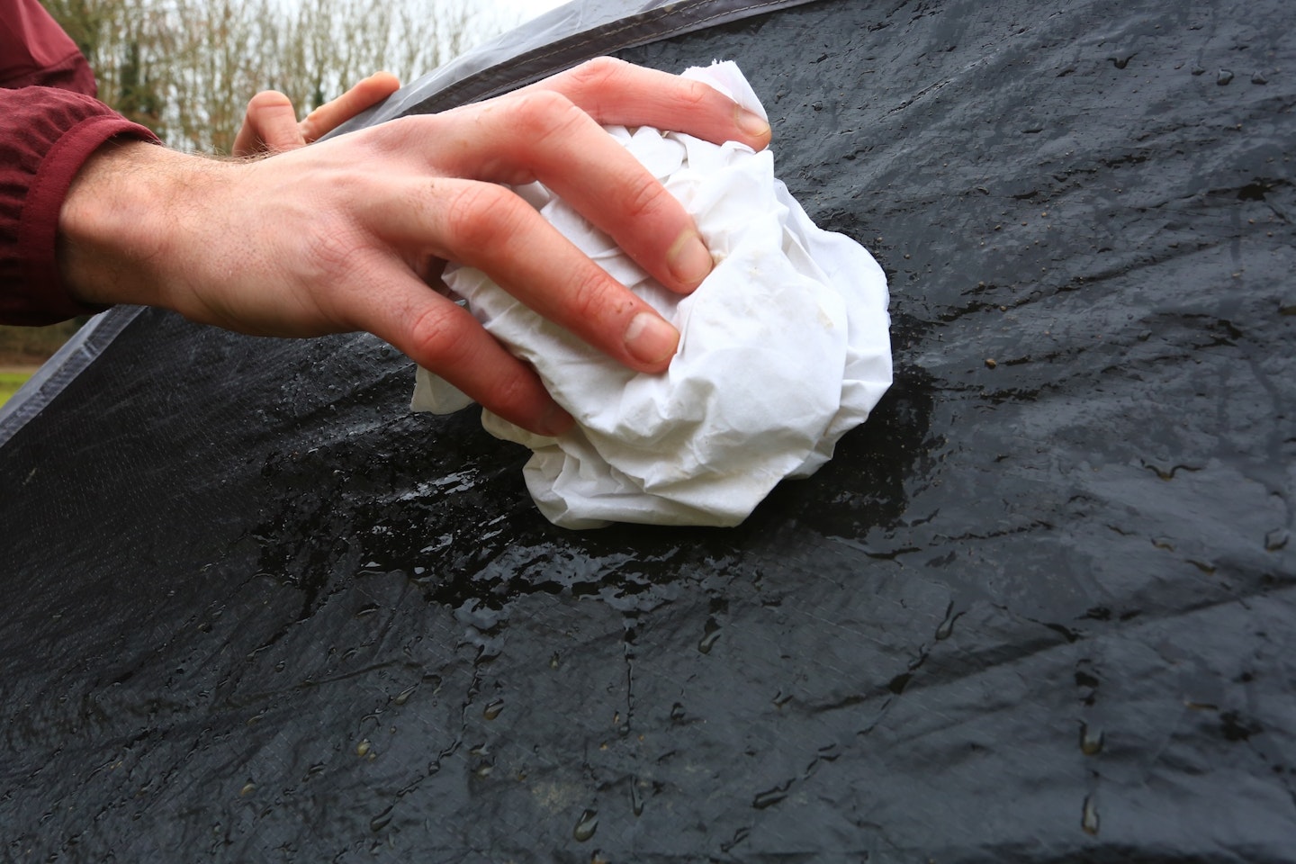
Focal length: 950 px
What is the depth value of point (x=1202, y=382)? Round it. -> 0.25 metres.
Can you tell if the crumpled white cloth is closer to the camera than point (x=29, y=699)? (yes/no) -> Yes.
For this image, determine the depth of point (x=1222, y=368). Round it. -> 0.25 metres.
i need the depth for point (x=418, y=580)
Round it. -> 0.30 metres.
